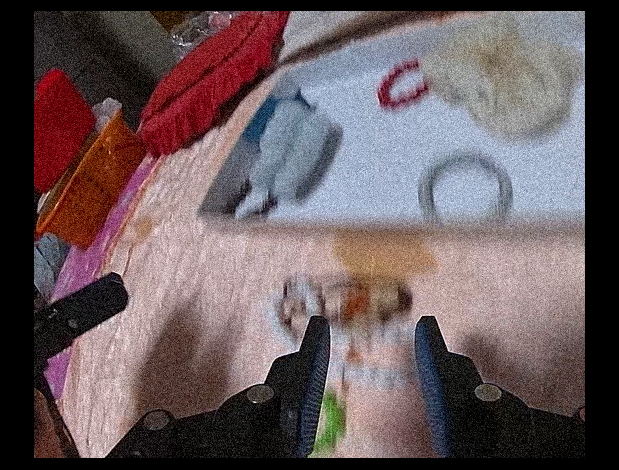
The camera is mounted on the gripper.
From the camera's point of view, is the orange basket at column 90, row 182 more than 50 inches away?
No.
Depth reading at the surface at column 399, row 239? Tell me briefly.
About 8.2 inches from the camera.
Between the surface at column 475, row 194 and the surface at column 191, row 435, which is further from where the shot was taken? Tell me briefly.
The surface at column 475, row 194 is farther.
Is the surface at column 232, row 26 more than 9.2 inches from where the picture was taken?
Yes.
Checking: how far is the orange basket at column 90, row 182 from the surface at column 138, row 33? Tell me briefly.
I get 49.9 inches.
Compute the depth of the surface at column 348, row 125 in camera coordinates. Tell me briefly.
The surface at column 348, row 125 sits about 12.0 inches away.
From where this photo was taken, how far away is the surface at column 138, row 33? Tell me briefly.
Close to 55.2 inches.
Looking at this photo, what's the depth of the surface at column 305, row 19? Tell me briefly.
Depth: 16.2 inches.
